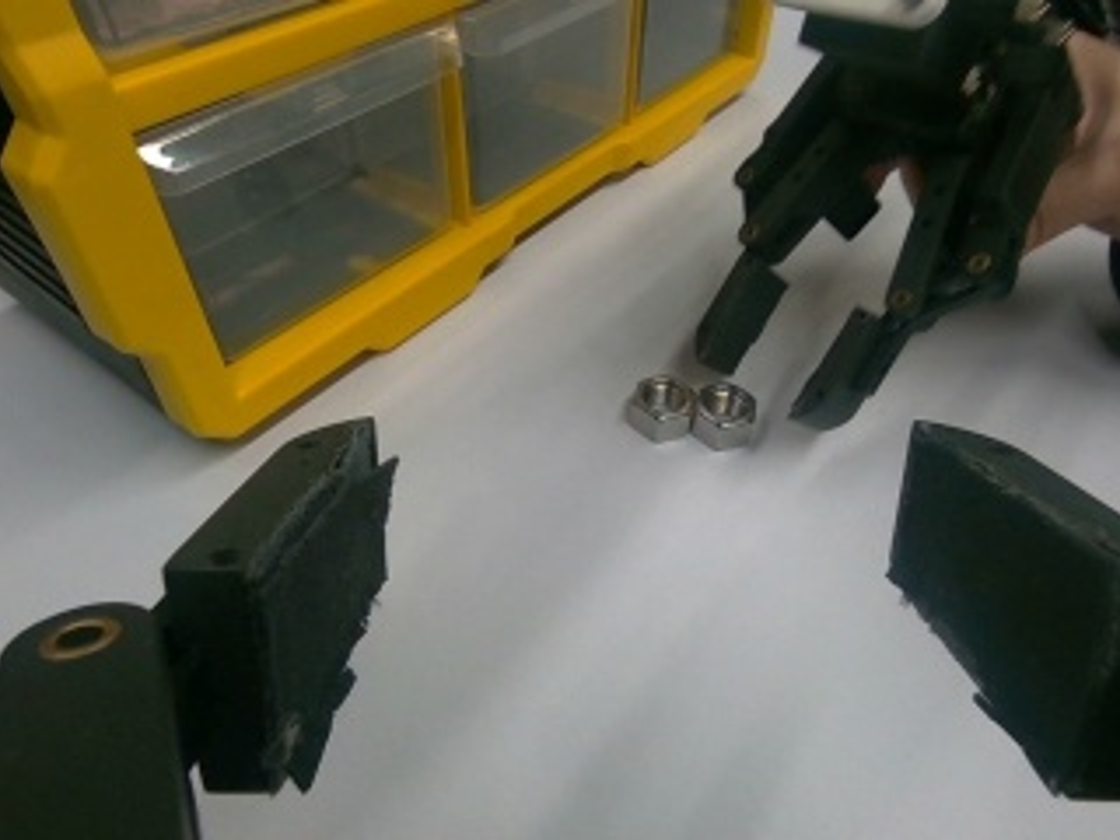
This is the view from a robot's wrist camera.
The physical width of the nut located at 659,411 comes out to 2.2 cm.
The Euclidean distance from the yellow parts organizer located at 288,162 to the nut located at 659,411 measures 14.3 cm.
